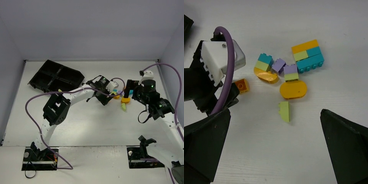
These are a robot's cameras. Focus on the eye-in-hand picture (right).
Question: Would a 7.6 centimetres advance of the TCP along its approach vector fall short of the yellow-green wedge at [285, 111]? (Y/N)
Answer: Y

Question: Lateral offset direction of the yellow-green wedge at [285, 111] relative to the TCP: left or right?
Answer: right

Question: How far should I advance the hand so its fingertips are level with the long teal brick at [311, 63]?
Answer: 19.9 centimetres

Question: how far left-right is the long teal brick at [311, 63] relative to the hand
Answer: 8.4 centimetres right

